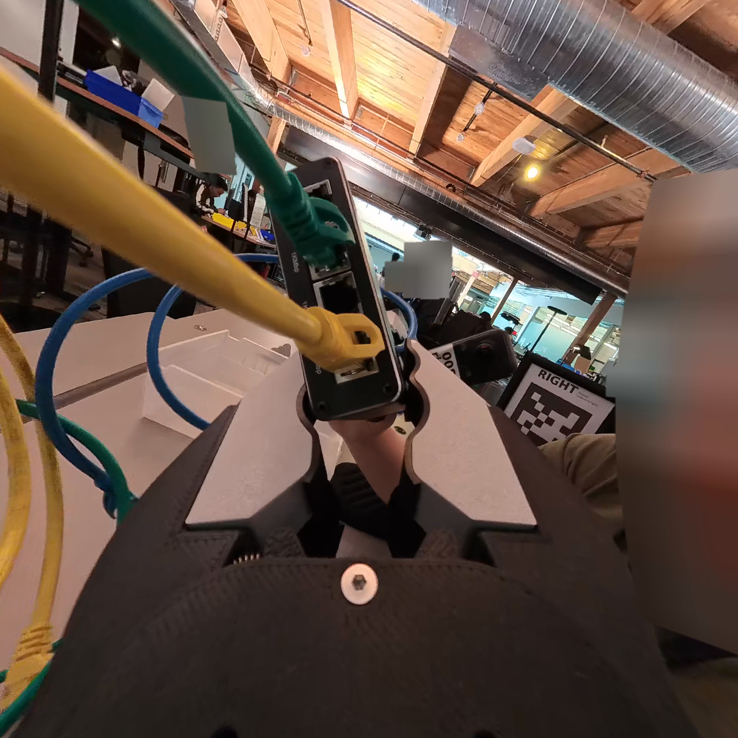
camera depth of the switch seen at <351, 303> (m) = 0.09
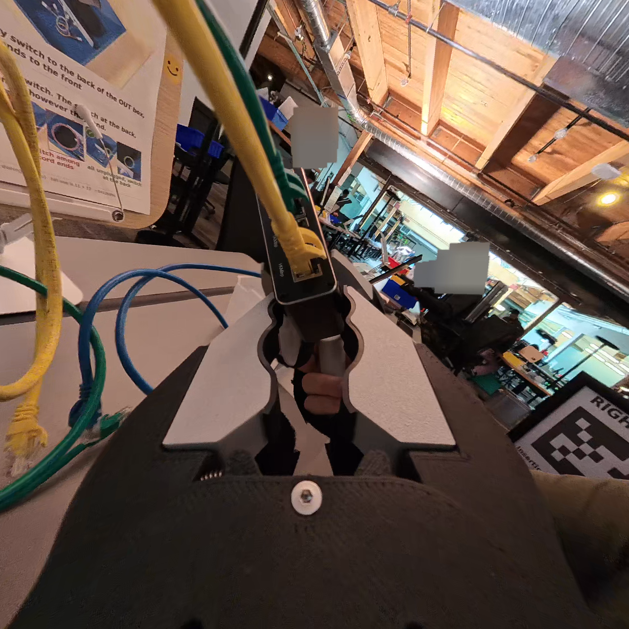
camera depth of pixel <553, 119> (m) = 3.46
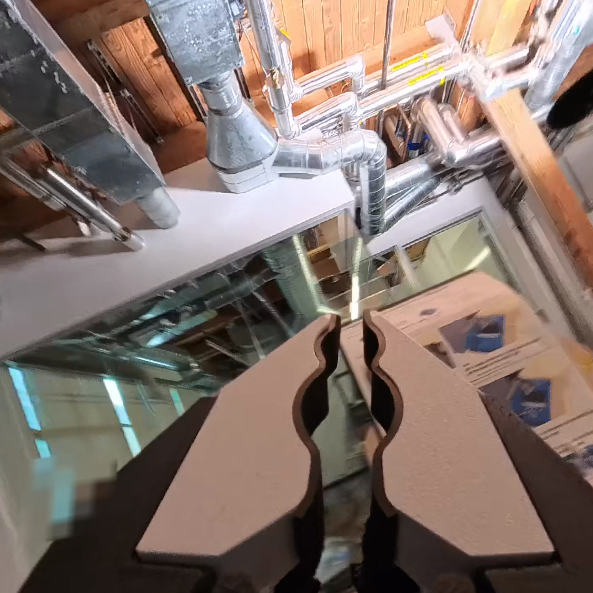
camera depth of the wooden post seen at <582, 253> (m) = 2.75
